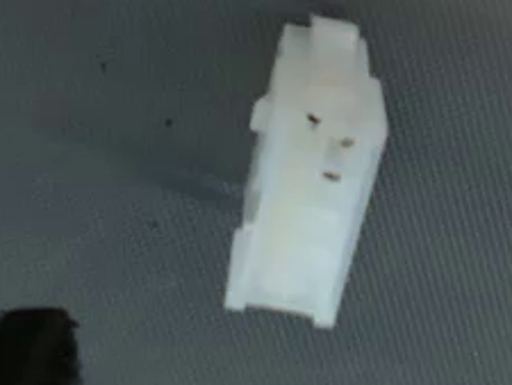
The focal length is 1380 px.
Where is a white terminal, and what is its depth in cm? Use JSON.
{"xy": [312, 169], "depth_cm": 14.0}
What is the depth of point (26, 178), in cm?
16.7
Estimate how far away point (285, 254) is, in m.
0.145
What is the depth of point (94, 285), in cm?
17.3
